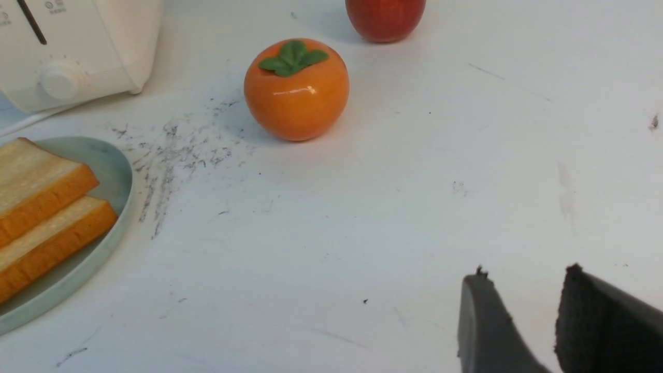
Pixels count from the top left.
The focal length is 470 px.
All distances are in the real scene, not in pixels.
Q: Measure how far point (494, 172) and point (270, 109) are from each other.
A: 16.7 cm
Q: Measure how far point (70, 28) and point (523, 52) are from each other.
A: 40.0 cm
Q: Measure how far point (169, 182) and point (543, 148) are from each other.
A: 28.1 cm
